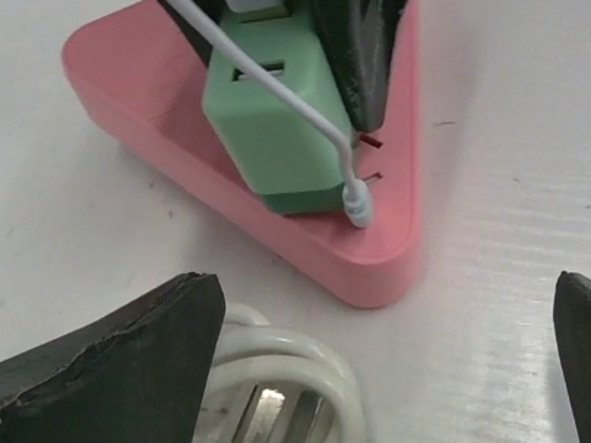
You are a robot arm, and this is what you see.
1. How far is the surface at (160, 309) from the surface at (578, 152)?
0.147 meters
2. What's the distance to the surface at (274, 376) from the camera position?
0.167 meters
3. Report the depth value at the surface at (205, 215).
0.235 meters
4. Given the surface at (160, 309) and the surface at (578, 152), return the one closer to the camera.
The surface at (160, 309)
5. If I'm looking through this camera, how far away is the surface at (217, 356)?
0.176 meters
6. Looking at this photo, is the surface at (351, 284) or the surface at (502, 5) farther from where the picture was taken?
The surface at (502, 5)
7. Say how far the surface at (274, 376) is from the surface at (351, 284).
0.034 meters
